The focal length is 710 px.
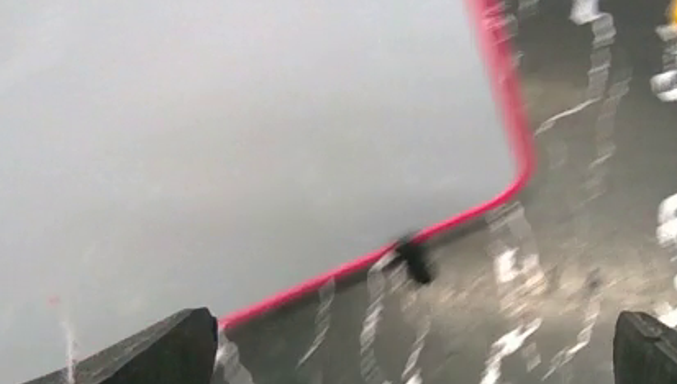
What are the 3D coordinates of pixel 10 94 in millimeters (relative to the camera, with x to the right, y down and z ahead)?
(-97, -29, 233)

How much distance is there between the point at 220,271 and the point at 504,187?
0.454 ft

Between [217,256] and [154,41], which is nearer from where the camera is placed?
[154,41]

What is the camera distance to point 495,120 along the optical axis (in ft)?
0.977

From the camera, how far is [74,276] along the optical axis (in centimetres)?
31.0

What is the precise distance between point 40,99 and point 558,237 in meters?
0.241

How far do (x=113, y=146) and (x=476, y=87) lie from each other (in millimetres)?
134

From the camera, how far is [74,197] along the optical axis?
274 mm

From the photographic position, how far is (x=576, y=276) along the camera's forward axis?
0.347m

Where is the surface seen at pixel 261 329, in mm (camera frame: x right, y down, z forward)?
(-40, 73, 384)

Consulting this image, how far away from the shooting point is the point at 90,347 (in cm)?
35.6

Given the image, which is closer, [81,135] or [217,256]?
[81,135]

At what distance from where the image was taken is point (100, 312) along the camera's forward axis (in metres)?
0.335

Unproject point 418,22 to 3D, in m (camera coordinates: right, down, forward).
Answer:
(0.028, -0.058, 0.246)

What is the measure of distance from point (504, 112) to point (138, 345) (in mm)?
207

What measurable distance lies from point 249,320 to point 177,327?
256 millimetres

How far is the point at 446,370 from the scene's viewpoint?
0.353m

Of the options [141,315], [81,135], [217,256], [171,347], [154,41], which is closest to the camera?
[171,347]

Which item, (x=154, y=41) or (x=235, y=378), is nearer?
(x=154, y=41)

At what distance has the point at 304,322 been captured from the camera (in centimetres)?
37.9

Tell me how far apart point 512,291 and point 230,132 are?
171 millimetres

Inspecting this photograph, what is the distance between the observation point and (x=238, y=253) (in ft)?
1.063

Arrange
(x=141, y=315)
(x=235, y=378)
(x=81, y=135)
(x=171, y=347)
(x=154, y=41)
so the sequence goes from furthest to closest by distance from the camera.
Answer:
(x=235, y=378), (x=141, y=315), (x=81, y=135), (x=154, y=41), (x=171, y=347)
